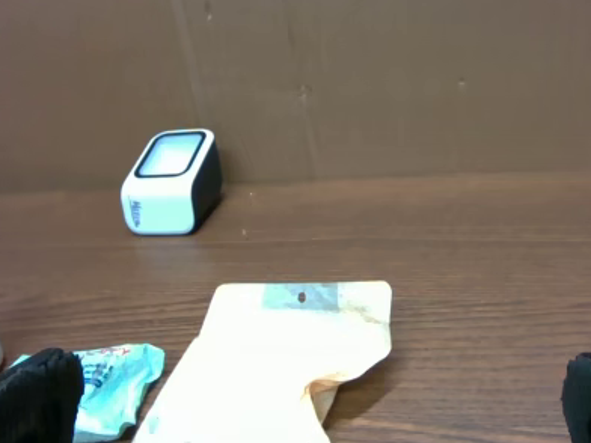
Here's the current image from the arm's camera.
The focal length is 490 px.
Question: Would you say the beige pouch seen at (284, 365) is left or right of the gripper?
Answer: left

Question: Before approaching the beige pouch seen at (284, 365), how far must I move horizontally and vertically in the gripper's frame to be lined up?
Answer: 3.3 cm to the left, 16.6 cm down

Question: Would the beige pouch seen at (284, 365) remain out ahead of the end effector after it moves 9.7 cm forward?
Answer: yep

